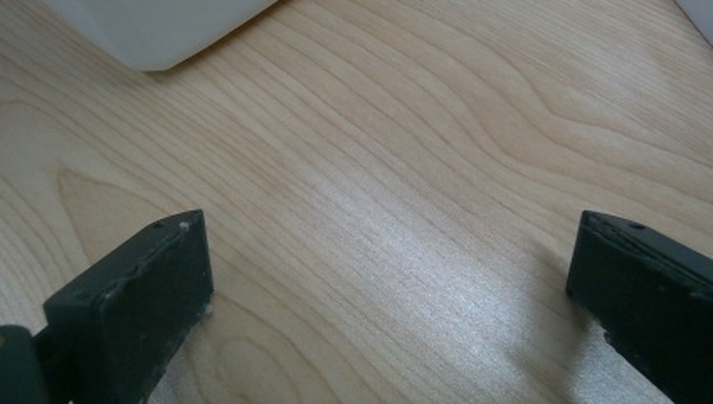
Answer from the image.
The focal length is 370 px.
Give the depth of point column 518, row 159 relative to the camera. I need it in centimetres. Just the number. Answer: 11.6
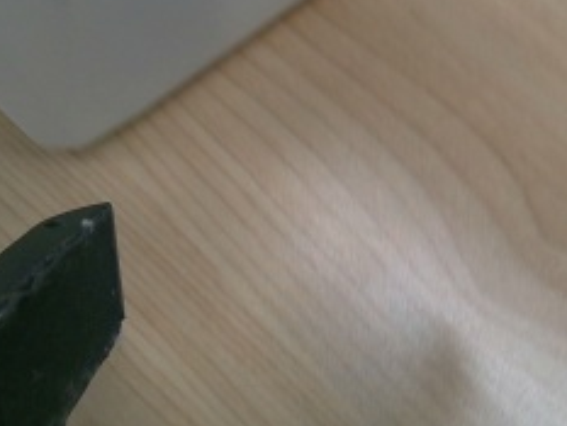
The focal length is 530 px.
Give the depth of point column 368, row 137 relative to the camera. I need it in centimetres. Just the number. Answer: 15.9
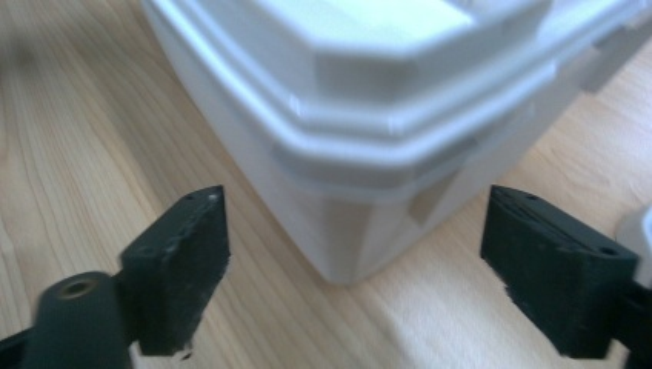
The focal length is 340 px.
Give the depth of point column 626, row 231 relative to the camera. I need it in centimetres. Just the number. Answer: 17.9
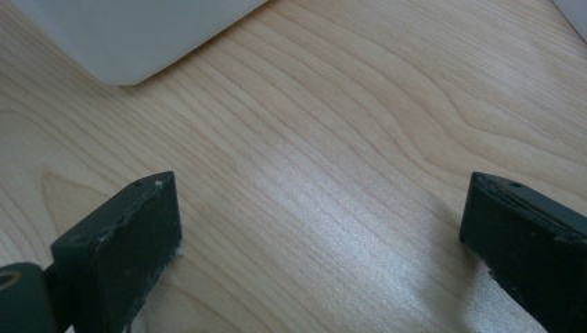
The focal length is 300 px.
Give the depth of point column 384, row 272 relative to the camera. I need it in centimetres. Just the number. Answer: 9.5
